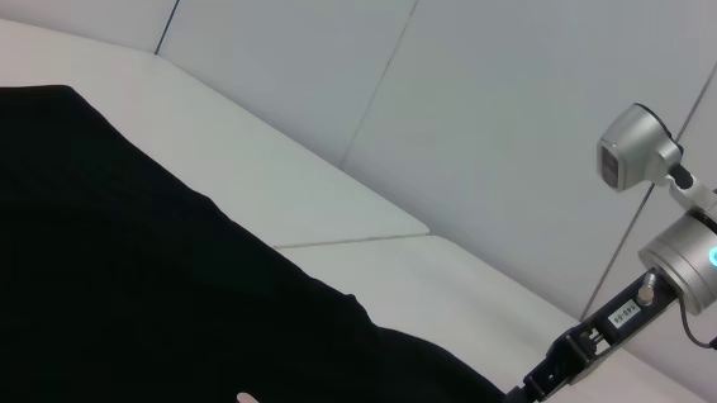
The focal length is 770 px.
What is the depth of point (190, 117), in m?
1.002
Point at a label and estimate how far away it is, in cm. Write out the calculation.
Pixel: (628, 311)
Edge pixels: (612, 324), (635, 304)
Apparent size = √((635 − 612)² + (324 − 304)²) = 30 px
Real size ≈ 2.1 cm
Distance = focal length × real size ÷ apparent size = 770 × 2.1 ÷ 30 = 53.9 cm
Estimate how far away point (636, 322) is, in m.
0.543
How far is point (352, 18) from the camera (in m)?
1.122
